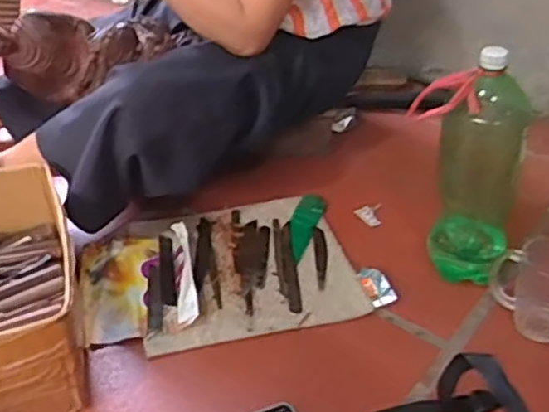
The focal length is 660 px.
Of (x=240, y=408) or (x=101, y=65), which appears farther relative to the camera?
(x=101, y=65)

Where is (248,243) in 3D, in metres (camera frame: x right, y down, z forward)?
(-0.041, 0.058, 1.034)

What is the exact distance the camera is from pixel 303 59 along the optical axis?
1068 mm

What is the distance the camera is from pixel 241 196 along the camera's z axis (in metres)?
1.152

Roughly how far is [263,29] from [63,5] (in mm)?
1281

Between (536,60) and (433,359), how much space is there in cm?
75.7

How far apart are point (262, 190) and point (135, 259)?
0.281 m

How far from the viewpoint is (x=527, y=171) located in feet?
4.078

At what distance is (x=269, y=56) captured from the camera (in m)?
1.004

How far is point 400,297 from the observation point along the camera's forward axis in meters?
0.951

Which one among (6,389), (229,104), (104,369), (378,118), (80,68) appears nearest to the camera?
(6,389)

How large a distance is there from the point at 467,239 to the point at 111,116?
54.7 cm

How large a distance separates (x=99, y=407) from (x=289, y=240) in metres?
0.392

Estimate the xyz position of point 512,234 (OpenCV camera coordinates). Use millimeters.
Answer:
(421, 49, 1214)

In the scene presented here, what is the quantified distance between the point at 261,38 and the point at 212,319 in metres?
0.414

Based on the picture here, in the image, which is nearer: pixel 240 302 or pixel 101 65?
pixel 240 302

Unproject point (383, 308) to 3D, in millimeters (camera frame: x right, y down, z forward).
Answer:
(149, 141, 934)

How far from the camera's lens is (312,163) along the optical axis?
1.210 m

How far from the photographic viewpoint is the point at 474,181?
1.094m

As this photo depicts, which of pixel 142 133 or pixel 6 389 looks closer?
pixel 6 389

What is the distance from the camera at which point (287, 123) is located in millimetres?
1141

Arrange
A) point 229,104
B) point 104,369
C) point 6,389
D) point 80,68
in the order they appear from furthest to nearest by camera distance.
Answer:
point 80,68, point 229,104, point 104,369, point 6,389

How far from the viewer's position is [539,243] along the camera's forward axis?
863 mm
